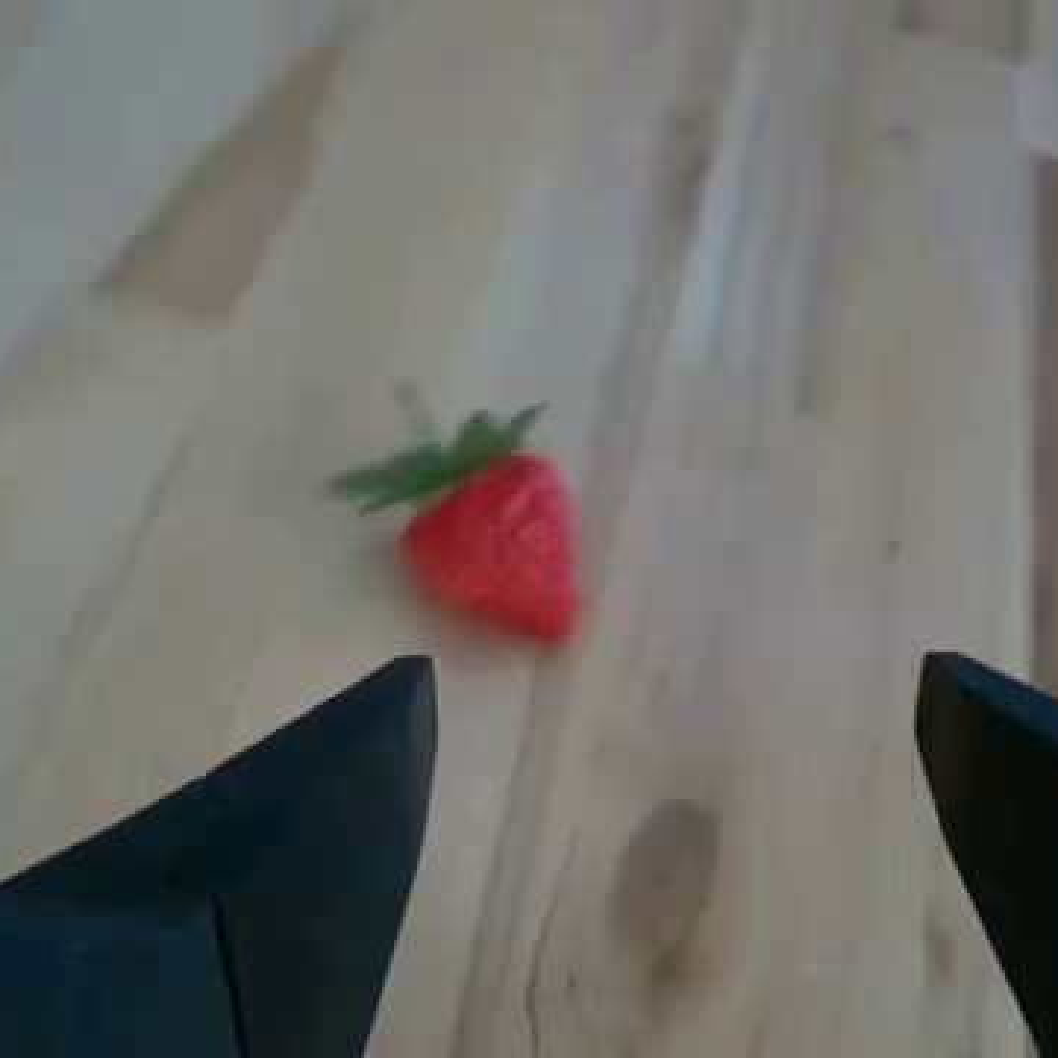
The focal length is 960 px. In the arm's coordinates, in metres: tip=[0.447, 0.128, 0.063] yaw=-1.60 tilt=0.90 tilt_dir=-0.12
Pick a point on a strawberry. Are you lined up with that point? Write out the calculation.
Strawberry: pixel (498, 551)
Spot straight below the gripper: (621, 843)
Gap right in the picture ≈ -0.024 m
Gap up in the picture ≈ 0.043 m
Picture right, in the arm's axes = (cos(yaw), sin(yaw)) = (cos(-1.60), sin(-1.60)) = (-0.029, -1.000)
Picture up, in the arm's axes = (-sin(yaw), cos(yaw)) = (1.000, -0.029)
Move = gap right * picture right + gap up * picture up = -0.024 * (-0.029, -1.000) + 0.043 * (1.000, -0.029) = (0.044, 0.023) m
New position = tip + move = (0.447, 0.128) + (0.044, 0.023) = (0.491, 0.151) m
Length of the move = sqrt(0.044^2 + 0.023^2) = 0.050 m
Lined up (within 0.02 m)? 0.050 >= 0.02, so no
